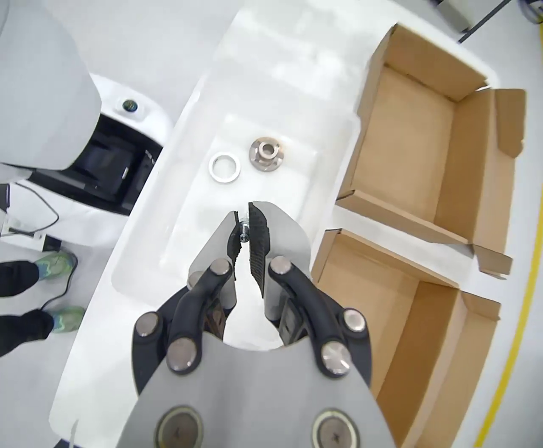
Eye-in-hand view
**Question:** Need depth of the hub located at column 267, row 153 from the camera. Reply in plain English.
**Answer:** Estimated at 12.5 inches.

**Question:** Range to pixel column 381, row 228? Reply in plain English.
**Answer:** Estimated at 13.6 inches.

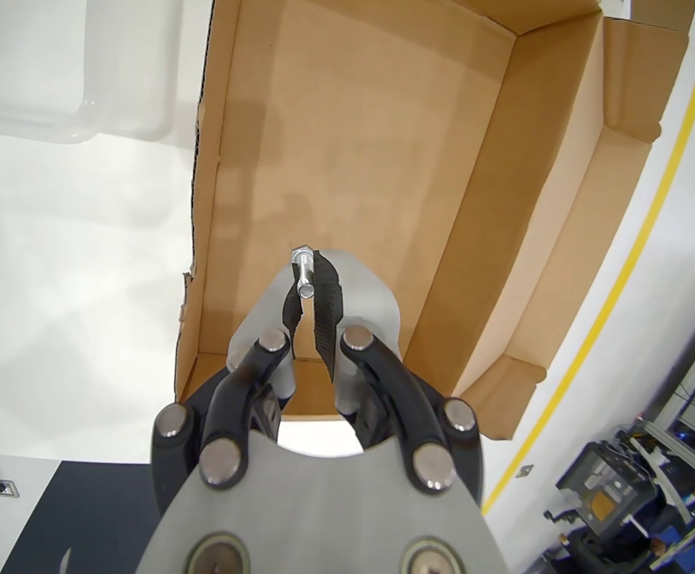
**Question:** Need depth of pixel column 532, row 37 from the camera. Reply in plain English.
**Answer:** Estimated at 7.6 inches.

**Question:** Range to pixel column 45, row 29? Reply in plain English.
**Answer:** Estimated at 5.1 inches.

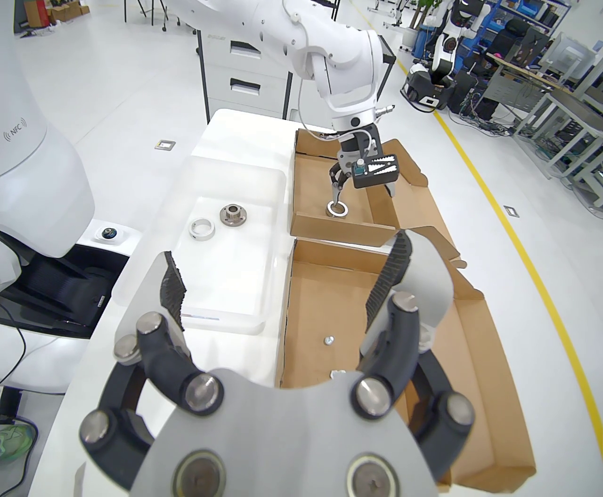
**Question:** Need depth of the small bolt located at column 329, row 340 from the camera. Reply in plain English.
**Answer:** Estimated at 14.2 inches.

**Question:** Range to pixel column 290, row 381? Reply in plain English.
**Answer:** Estimated at 12.8 inches.

